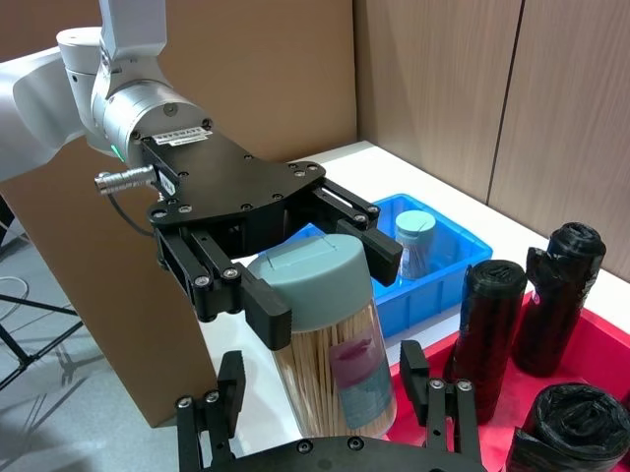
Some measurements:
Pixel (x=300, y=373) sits 15cm from the camera.
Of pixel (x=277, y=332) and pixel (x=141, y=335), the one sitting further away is pixel (x=141, y=335).
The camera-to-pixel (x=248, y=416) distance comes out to 38cm.
